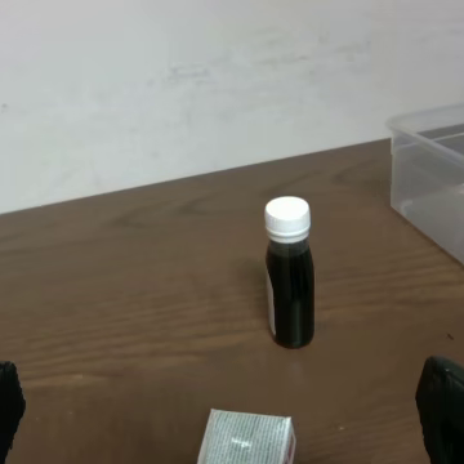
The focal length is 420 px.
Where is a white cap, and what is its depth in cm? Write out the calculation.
Position in the image: (288, 208)
Edge pixels: (287, 196), (287, 242)
Span in the image = 242 - 196 = 46 px
Real span ≈ 3.2 cm
Distance = focal length * real span / span in the image = 420 * 3.2 / 46 = 29.2 cm
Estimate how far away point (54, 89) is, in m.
0.539
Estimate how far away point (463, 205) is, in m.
0.357
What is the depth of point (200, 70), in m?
0.555
